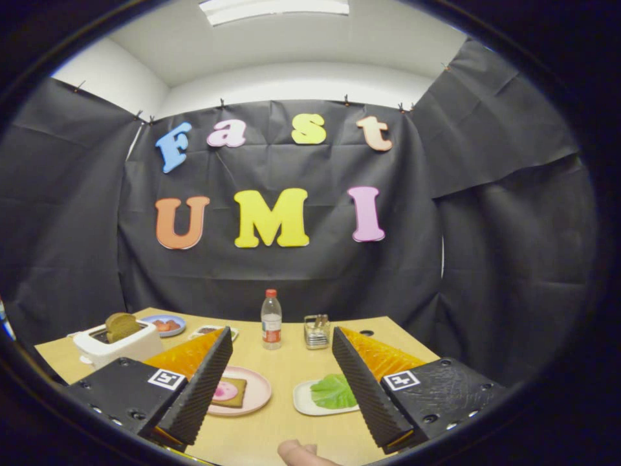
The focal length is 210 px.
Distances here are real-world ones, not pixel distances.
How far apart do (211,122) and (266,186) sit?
25.72 inches

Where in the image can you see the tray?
(303, 400)

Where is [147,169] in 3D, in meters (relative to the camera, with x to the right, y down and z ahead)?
(-0.964, -0.452, 0.910)

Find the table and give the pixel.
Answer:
[286, 421]

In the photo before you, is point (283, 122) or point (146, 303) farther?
point (283, 122)

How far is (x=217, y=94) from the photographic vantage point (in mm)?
1071

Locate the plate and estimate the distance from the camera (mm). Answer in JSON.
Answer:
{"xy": [253, 389], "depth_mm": 319}

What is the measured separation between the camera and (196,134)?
0.992 metres

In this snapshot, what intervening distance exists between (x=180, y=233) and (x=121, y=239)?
0.391 m

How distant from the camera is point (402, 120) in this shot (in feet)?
3.484

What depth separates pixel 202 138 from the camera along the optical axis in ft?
3.254

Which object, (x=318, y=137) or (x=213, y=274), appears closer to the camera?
(x=213, y=274)

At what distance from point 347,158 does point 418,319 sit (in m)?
1.076

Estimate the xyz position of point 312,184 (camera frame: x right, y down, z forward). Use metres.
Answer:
(0.011, -0.278, 1.026)

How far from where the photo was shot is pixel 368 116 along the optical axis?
3.542 feet

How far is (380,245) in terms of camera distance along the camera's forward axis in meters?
1.019

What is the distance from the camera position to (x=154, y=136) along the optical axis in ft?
3.142

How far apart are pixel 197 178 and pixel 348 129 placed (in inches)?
35.91

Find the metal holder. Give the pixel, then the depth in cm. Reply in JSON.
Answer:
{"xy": [317, 331], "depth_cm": 58.4}

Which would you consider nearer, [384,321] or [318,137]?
[384,321]

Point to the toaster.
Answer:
(115,349)

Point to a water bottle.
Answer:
[272, 319]

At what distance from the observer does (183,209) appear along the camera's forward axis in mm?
942
